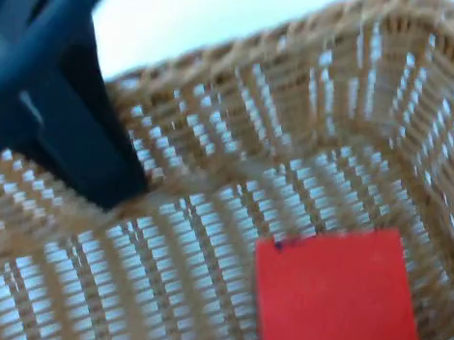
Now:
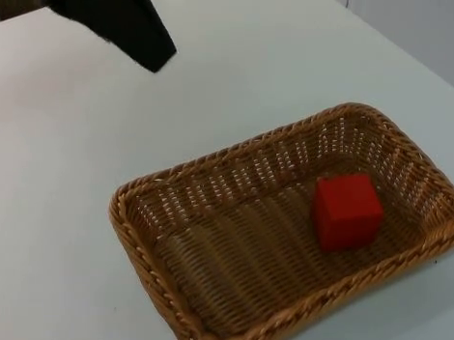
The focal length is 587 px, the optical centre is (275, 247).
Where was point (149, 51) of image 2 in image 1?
moved
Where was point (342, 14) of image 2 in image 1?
out of view
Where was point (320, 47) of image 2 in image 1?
out of view
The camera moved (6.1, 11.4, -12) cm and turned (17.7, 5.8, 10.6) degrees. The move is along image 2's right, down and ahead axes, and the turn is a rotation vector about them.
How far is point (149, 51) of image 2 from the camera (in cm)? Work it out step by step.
Match in image 1: it moved, so can't triangulate
Estimated depth ≈ 34.1 cm
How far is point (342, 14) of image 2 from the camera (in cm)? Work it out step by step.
Match in image 1: out of view, so can't triangulate
Estimated depth ≈ 81.4 cm
